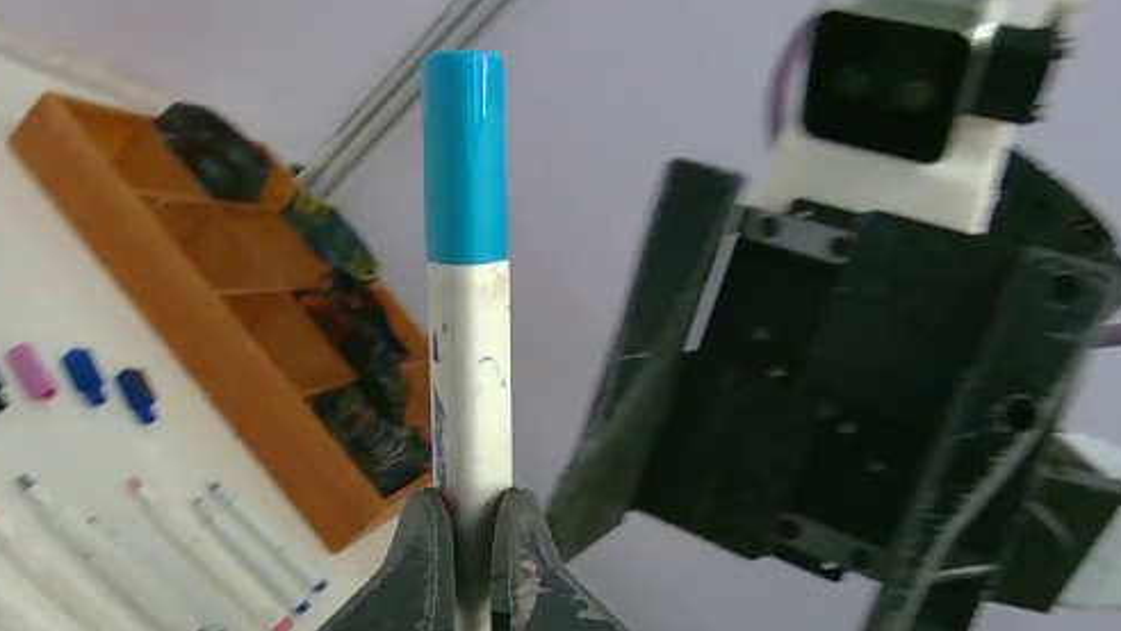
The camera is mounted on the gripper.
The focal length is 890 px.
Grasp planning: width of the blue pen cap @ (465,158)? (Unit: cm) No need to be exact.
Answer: Approximately 1 cm
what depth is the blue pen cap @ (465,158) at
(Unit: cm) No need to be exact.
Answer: Approximately 13 cm
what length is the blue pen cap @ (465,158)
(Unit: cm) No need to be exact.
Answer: Approximately 3 cm
